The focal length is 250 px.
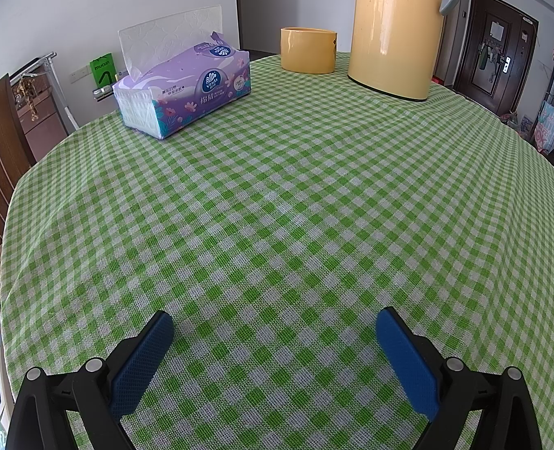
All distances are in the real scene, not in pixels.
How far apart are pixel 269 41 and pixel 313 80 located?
3218 millimetres

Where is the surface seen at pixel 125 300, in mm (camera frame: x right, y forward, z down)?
(-84, 117, 41)

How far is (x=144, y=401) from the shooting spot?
0.083 metres

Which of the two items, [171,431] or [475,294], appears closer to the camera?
[171,431]

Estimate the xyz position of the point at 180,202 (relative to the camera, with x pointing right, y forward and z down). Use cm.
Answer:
(-6.6, 16.3, -1.6)

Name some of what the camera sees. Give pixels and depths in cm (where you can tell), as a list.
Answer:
- yellow cup (307, 49): 30.6 cm
- purple tissue pack (184, 90): 19.6 cm
- yellow jug (396, 29)
- green checked tablecloth (296, 196): 16.5 cm

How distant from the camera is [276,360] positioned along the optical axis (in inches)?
3.95

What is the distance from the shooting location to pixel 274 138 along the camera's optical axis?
8.34 inches

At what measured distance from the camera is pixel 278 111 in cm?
24.5

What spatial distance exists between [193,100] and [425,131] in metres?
0.248

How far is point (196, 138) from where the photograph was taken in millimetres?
216

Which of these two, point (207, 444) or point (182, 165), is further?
point (182, 165)

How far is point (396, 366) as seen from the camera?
0.079 metres

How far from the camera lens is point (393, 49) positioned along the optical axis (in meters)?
0.247

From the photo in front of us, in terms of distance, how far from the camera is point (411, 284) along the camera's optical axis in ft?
0.405

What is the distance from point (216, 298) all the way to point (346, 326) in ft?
0.215

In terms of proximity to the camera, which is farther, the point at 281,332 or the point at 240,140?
the point at 240,140

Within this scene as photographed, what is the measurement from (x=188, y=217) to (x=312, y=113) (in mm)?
171
